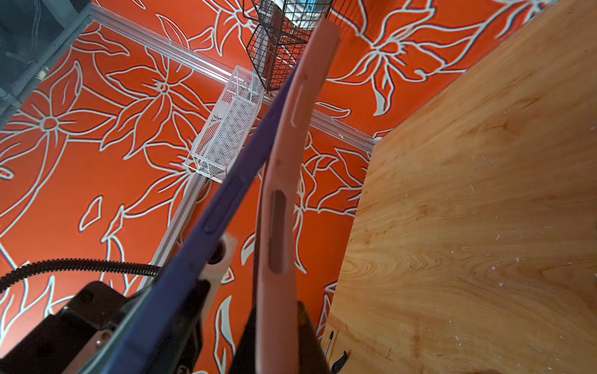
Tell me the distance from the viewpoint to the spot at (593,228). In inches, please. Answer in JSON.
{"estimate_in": 10}
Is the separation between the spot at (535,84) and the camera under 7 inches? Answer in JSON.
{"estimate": false}
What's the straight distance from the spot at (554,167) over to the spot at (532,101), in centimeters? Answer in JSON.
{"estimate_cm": 10}
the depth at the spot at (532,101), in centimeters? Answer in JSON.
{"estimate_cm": 34}
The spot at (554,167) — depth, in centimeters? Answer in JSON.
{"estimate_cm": 29}
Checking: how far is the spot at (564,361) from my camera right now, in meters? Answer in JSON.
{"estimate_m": 0.23}
